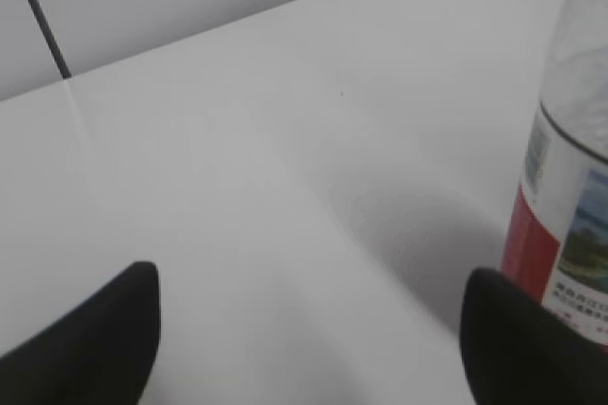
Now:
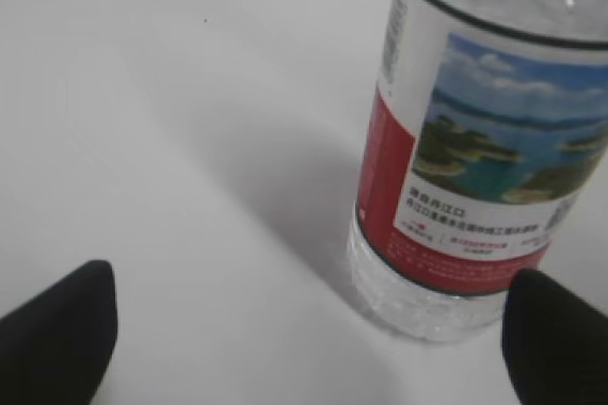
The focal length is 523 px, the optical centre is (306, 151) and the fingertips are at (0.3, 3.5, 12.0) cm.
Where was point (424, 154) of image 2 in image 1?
[569, 257]
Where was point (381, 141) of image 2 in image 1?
[526, 236]
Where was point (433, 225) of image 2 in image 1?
[579, 315]
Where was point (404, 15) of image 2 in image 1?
[547, 145]
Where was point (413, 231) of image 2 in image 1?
[559, 317]
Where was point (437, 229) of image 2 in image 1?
[583, 320]
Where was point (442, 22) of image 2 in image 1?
[582, 160]
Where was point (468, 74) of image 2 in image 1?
out of view
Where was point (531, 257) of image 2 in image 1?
out of view
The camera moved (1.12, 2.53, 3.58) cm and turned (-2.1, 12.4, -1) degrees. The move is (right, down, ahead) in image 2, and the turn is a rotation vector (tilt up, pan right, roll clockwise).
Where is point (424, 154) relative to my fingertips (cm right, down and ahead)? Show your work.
Same point in image 1: (569, 257)
Lens distortion: small
With the camera's turn undone = (569, 257) rotated by (2.1, -12.4, 1) degrees = (437, 233)
Disparity in y = 233 − 154 = 79 px
Pixels from centre = 233 − 151 = 82 px
Depth = (focal length × move down − pixels from centre × move ahead) / disparity = (523 × 2.53 − 82 × 3.58) / 79 = (1323.19 − 293.56) / 79 = 1029.63 / 79 = 13.0 cm
Right of the camera = (x − centre x) × depth / focal length = (424 − 306) × 13.0 / 523 = 2.9 cm
Down from the camera = (y − centre y) × depth / focal length = (154 − 151) × 13.0 / 523 = 0.1 cm
From the fingertips = (right, down, depth) − fingertips = (2.9, 0.1, 13.0) − (0.3, 3.5, 12.0) = (2.6, -3.4, 1.0) cm
Between the fingers? no
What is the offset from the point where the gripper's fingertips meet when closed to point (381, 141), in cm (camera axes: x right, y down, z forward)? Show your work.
Same point in image 1: (526, 236)
Lens distortion: small
With the camera's turn undone = (526, 236) rotated by (2.1, -12.4, 1) degrees = (400, 214)
Disparity in y = 214 − 141 = 73 px
Pixels from centre = 214 − 151 = 63 px
Depth = (focal length × move down − pixels from centre × move ahead) / disparity = (523 × 2.53 − 63 × 3.58) / 73 = (1323.19 − 225.54) / 73 = 1097.65 / 73 = 15.0 cm
Right of the camera = (x − centre x) × depth / focal length = (381 − 306) × 15.0 / 523 = 2.2 cm
Down from the camera = (y − centre y) × depth / focal length = (141 − 151) × 15.0 / 523 = -0.3 cm
From the fingertips = (right, down, depth) − fingertips = (2.2, -0.3, 15.0) − (0.3, 3.5, 12.0) = (1.9, -3.8, 3.0) cm
Between the fingers? no
